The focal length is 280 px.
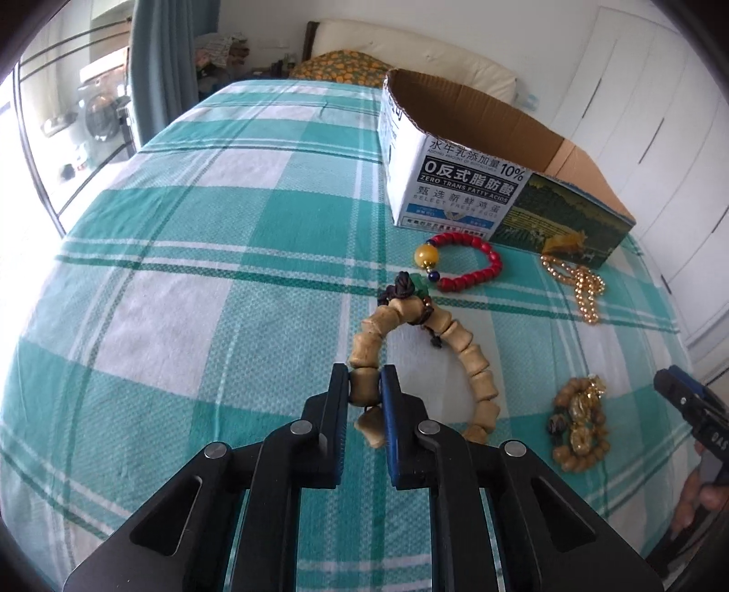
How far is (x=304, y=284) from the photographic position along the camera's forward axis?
0.166m

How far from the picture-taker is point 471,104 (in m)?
0.276

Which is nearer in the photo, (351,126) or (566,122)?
(351,126)

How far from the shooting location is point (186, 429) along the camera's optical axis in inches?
4.13

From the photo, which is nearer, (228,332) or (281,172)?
(228,332)

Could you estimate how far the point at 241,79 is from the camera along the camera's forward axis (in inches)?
59.57

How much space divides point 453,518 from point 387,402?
49mm

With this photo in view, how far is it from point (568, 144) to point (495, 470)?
1.485 ft

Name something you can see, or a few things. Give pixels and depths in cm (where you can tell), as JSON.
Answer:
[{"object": "checked cloth", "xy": [205, 273], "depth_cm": 15.6}, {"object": "wooden bracelet", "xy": [474, 360]}, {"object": "cardboard box", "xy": [460, 182], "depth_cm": 17.7}]

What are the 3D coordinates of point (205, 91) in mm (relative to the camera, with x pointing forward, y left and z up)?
(1287, 1061, 1428)

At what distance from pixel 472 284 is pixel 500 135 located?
0.914 feet

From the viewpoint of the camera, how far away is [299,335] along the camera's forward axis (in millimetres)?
146

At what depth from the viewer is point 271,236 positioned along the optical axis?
0.183 m

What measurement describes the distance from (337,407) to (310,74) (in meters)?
2.045

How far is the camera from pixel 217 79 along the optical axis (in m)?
1.323

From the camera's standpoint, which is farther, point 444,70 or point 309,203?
point 444,70

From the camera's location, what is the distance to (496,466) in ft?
0.201

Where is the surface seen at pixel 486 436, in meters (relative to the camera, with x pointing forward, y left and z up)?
(0.123, -0.064, -0.069)
